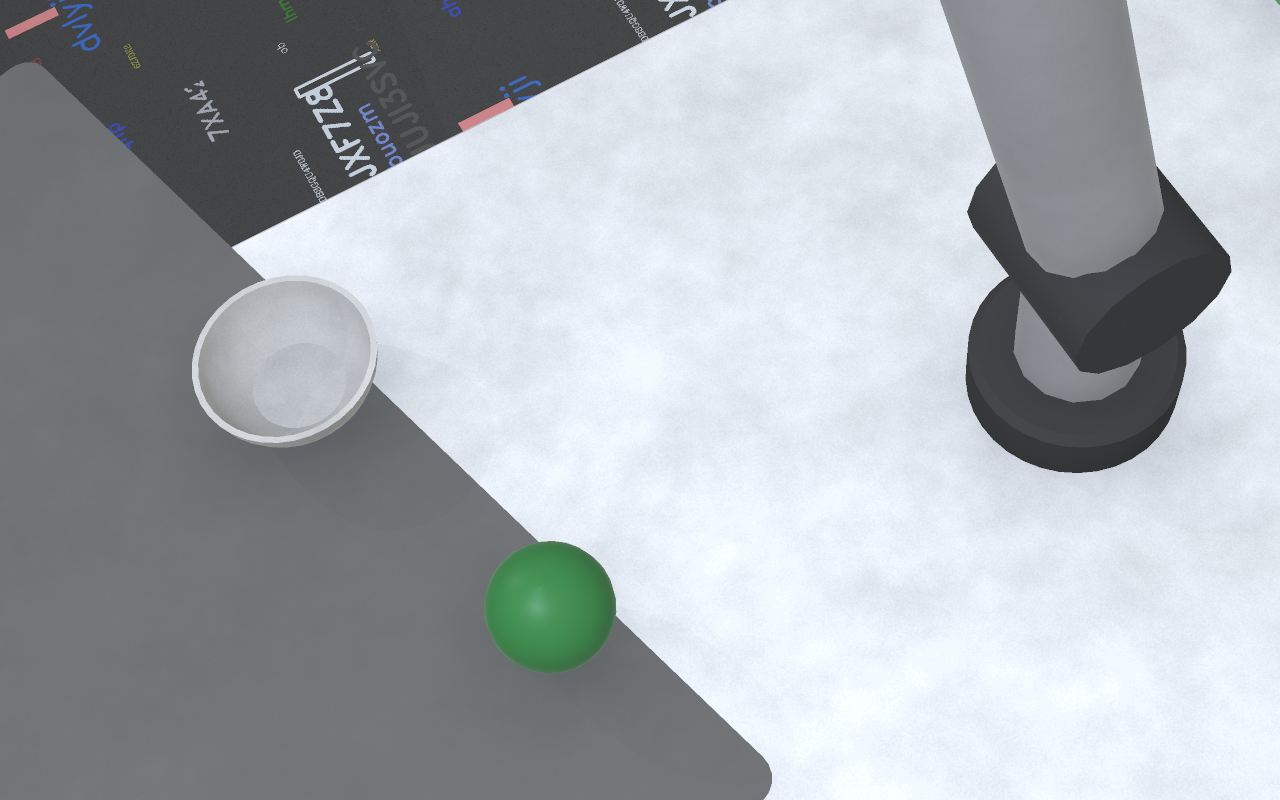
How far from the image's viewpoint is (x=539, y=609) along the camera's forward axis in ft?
2.801

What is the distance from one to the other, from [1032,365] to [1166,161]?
0.528 feet

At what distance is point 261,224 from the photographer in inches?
84.26

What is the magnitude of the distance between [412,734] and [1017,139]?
384mm

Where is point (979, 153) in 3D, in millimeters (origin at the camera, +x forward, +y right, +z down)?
(994, 165, -120)

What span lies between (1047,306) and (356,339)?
0.335 m

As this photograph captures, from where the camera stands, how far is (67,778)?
900 mm

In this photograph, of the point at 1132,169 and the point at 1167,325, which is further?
the point at 1167,325

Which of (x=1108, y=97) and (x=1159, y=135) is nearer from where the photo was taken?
(x=1108, y=97)

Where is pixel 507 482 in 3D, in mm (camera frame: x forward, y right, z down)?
(942, -61, 38)

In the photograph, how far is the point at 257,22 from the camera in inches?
88.90

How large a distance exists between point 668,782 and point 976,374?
0.734ft

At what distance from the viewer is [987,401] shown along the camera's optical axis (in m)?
0.901

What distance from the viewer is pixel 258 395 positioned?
970mm

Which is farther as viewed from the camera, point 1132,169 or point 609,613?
point 609,613

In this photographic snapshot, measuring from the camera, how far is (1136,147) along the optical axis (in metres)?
0.712

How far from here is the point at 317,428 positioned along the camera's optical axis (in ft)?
3.041
